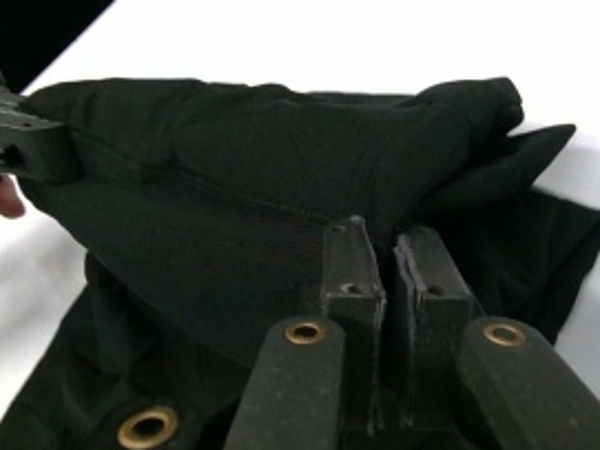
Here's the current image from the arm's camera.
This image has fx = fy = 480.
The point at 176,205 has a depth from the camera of 170 mm.
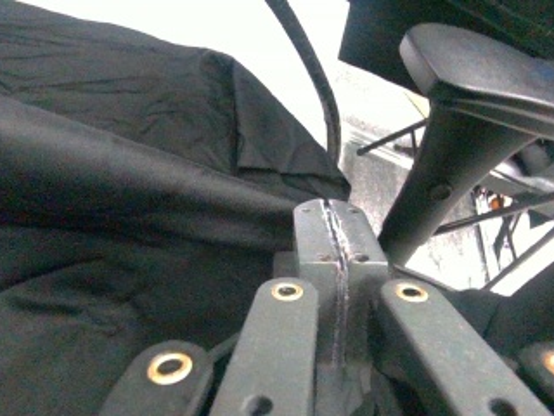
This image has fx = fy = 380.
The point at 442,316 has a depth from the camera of 64 mm.
